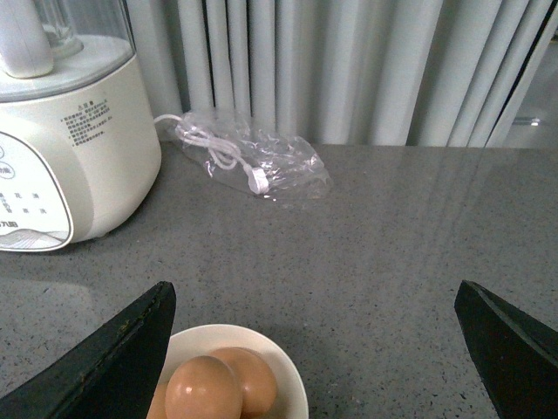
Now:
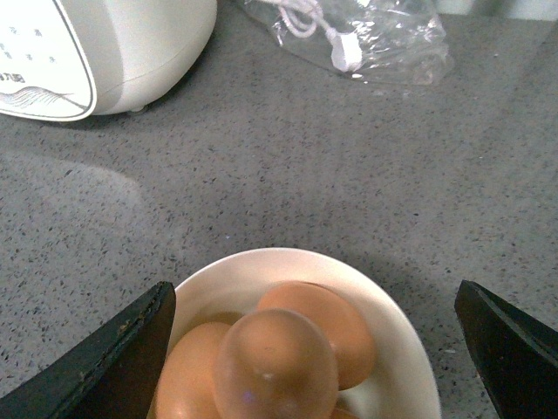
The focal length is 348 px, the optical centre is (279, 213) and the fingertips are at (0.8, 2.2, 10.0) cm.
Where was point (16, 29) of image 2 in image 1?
[19, 194]
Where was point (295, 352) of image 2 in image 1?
[213, 378]
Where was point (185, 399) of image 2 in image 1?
out of view
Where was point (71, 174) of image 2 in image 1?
[48, 291]
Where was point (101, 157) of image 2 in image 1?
[73, 275]
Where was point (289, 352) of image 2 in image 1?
[209, 379]
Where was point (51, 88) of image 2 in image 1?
[38, 229]
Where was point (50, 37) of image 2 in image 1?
[44, 198]
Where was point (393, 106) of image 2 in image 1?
[294, 216]
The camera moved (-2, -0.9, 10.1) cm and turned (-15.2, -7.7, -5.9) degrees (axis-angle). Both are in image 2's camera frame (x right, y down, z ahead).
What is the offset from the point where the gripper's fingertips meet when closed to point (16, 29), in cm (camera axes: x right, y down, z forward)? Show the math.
Same point in image 1: (19, 194)
Lens distortion: small
Corrected for the turn = (19, 194) rotated by (15.2, 7.7, 5.9) degrees = (81, 79)
Shift in x = 81 - 16 = 65 px
Pixels from centre = 81 - 279 = -198 px
Depth = (focal length * move right - pixels from centre * move ahead) / shift = (348 * (-2) - (-198) * 10.1) / 65 = (-696 - (-1999.8)) / 65 = 1303.8 / 65 = 20.1 cm
Right of the camera: about -15.4 cm
Down from the camera: about -10.8 cm
Offset = (right, down, depth) - fingertips = (-15.4, -10.8, 20.1) - (0.8, 2.2, 10.0) = (-16.2, -13.0, 10.1) cm
Between the fingers? no
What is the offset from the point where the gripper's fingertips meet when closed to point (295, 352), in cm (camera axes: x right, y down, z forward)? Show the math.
Same point in image 1: (213, 378)
Lens distortion: small
Corrected for the turn = (213, 378) rotated by (15.2, 7.7, 5.9) degrees = (254, 269)
Shift in y = 269 - 352 = -83 px
Pixels from centre = 269 - 213 = 56 px
Depth = (focal length * move down - pixels from centre * move ahead) / shift = (348 * (-0.9) - 56 * 10.1) / (-83) = (-313.2 - 565.6) / (-83) = -878.8 / (-83) = 10.6 cm
Right of the camera = (x - centre x) * depth / focal length = (295 - 279) * 10.6 / 348 = 0.5 cm
Down from the camera = (y - centre y) * depth / focal length = (352 - 213) * 10.6 / 348 = 4.2 cm
Offset = (right, down, depth) - fingertips = (0.5, 4.2, 10.6) - (0.8, 2.2, 10.0) = (-0.3, 2.0, 0.6) cm
Between the fingers? no
